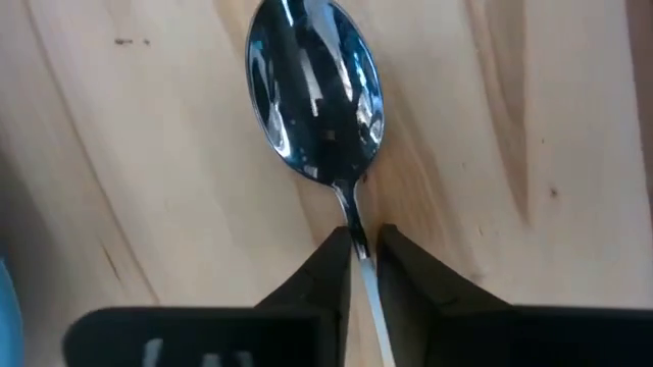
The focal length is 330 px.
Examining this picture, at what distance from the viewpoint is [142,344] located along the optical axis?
3.7cm

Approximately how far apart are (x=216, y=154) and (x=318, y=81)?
40 millimetres

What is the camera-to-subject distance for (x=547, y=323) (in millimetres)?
35

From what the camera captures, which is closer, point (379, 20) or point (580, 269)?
point (379, 20)

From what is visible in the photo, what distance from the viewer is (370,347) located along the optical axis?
128 millimetres

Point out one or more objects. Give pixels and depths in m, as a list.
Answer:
- spoon [318, 97]: 0.089 m

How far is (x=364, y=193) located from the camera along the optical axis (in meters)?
0.105

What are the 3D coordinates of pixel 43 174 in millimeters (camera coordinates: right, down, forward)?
(-92, -4, 105)

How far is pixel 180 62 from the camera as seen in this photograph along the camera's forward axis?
0.095 m

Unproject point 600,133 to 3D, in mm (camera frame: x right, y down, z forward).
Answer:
(83, -17, 101)

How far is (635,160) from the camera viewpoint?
0.103 meters

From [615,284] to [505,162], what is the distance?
6.5 centimetres

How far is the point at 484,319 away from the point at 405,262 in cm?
3.2

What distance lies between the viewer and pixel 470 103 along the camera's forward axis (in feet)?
0.322

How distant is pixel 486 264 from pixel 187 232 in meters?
0.104

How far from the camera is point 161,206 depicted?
0.109 meters

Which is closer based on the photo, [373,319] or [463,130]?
[463,130]
